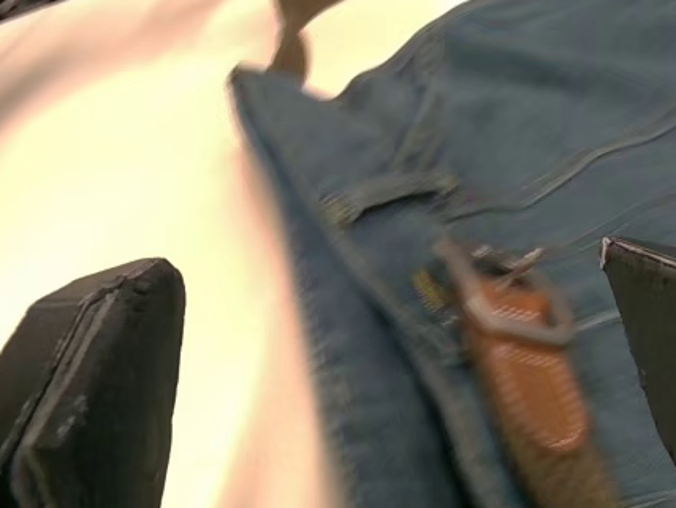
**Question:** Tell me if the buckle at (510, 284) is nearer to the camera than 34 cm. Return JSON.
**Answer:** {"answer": true}

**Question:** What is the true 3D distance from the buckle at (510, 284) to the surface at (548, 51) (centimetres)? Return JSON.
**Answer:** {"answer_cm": 18.7}

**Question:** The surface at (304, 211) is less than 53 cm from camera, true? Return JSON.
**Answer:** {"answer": true}

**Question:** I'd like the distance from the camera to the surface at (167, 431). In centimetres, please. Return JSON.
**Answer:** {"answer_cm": 8.7}

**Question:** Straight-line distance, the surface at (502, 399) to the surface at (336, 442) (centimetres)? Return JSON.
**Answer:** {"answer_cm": 4.9}

